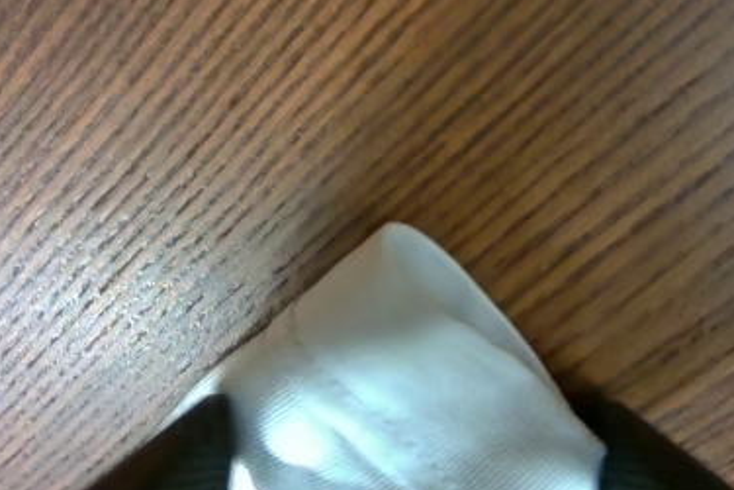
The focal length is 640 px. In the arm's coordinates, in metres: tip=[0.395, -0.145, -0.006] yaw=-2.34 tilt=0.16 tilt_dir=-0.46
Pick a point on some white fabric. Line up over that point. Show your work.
White fabric: at (417, 443)
Going straight down, the gripper lands at: (421, 427)
Error right in the picture ≈ -0.001 m
Error up in the picture ≈ 0.001 m
Picture right, in the arm's axes = (cos(yaw), sin(yaw)) = (cos(-2.34), sin(-2.34)) = (-0.696, -0.718)
Picture up, in the arm's axes = (-sin(yaw), cos(yaw)) = (0.718, -0.696)
Move = error right · picture right + error up · picture up = -0.001 · (-0.696, -0.718) + 0.001 · (0.718, -0.696) = (0.001, 0.000) m
Target = tip + move = (0.395, -0.145) + (0.001, 0.000) = (0.396, -0.145) m
Distance to move = √(0.001² + 0.000²) = 0.001 m
Already lined up (within 0.02 m)? 0.001 < 0.02, so yes
